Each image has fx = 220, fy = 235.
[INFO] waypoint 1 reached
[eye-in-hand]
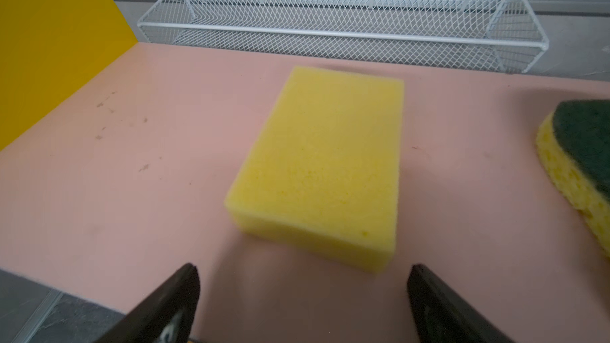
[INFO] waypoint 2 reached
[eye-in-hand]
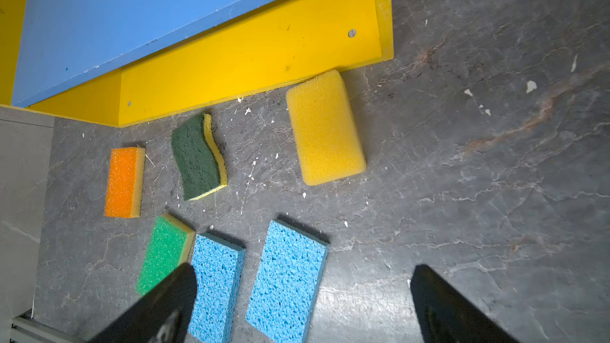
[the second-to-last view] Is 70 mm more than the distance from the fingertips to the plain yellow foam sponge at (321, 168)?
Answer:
yes
